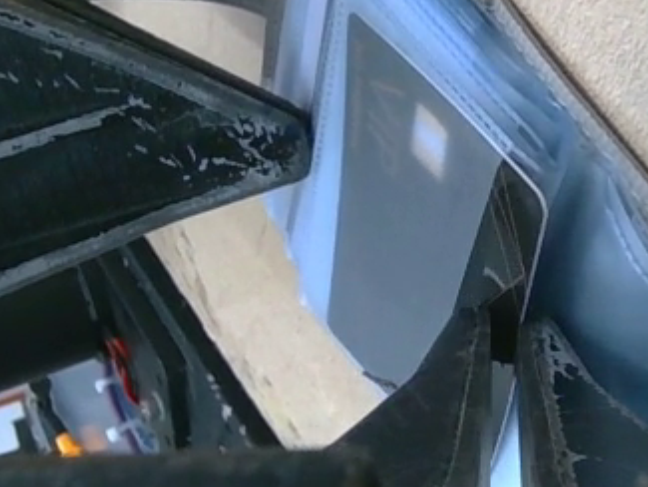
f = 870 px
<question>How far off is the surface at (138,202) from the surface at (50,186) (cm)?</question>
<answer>1.5</answer>
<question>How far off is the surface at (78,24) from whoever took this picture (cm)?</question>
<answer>16.4</answer>
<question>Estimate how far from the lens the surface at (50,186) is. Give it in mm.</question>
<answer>173</answer>
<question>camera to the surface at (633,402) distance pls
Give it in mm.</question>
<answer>123</answer>
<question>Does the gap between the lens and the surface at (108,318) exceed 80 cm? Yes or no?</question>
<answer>No</answer>
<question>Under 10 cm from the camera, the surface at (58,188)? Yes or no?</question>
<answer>No</answer>
